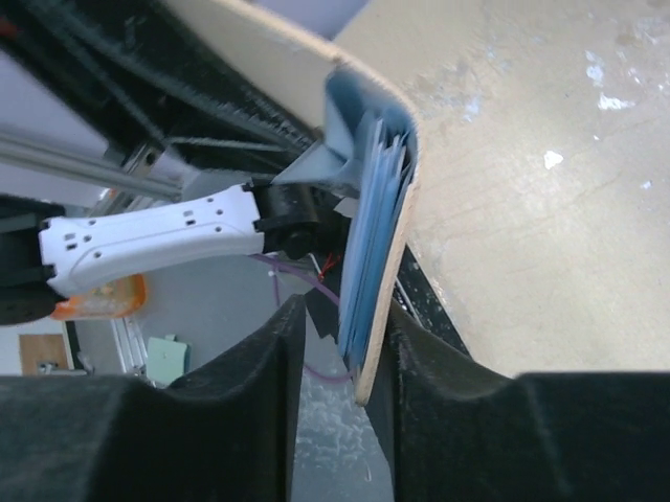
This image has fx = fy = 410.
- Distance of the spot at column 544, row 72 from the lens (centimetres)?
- roughly 42.8 cm
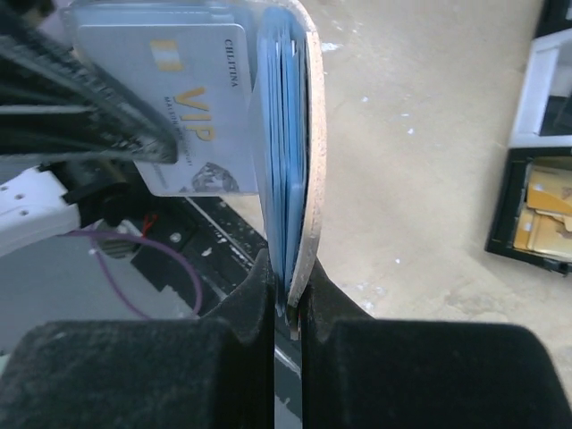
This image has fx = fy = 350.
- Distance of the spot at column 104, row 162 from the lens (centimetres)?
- roughly 40.0 cm
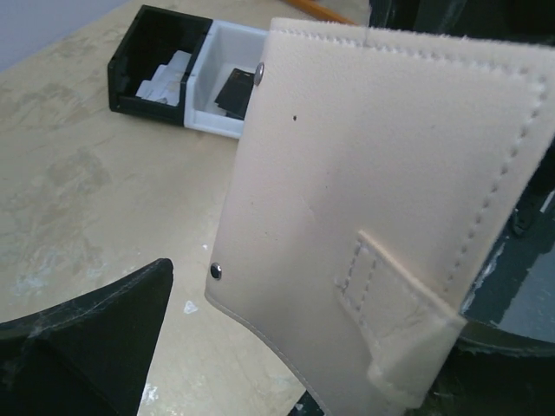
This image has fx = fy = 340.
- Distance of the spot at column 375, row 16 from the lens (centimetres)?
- roughly 12.3 cm
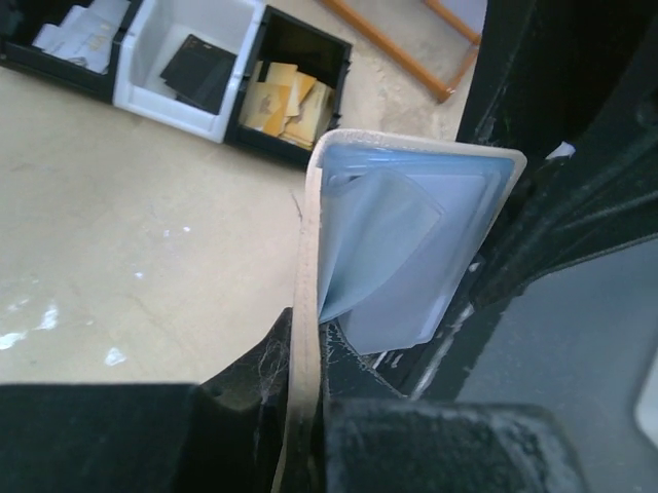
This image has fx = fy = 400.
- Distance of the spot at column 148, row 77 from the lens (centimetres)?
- roughly 48.2 cm
